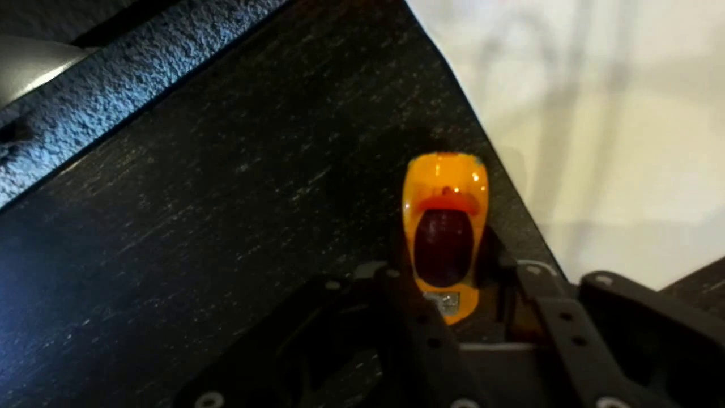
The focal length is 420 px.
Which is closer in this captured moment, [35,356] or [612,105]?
[612,105]

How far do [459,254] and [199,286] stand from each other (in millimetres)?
114

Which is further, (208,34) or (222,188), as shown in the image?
(208,34)

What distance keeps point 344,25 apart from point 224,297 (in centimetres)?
12.5

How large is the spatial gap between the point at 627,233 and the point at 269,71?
16.0cm

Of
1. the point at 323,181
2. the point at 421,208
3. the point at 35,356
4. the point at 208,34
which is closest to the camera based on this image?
the point at 421,208

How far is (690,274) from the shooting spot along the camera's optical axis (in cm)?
17.9

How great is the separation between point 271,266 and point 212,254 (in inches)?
1.01

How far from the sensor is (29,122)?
1.859 ft

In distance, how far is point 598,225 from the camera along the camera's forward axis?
0.567ft

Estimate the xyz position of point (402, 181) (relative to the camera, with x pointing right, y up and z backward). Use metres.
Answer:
(0.015, 0.010, -0.169)

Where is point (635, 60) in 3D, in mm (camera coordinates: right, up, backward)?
(101, 55, -155)

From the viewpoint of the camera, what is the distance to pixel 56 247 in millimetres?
180

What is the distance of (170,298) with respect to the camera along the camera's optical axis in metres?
0.18

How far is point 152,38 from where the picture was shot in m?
0.54

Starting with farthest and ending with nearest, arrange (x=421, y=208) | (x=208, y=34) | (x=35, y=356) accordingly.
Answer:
(x=208, y=34) > (x=35, y=356) > (x=421, y=208)

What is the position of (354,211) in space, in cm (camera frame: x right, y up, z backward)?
(-0.4, -0.2, -17.3)

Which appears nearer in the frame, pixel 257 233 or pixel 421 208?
pixel 421 208

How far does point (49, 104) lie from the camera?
561mm

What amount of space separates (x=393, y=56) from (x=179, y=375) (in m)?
0.17

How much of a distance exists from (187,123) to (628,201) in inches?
7.11

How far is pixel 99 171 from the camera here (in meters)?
0.17

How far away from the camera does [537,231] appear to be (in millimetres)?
174
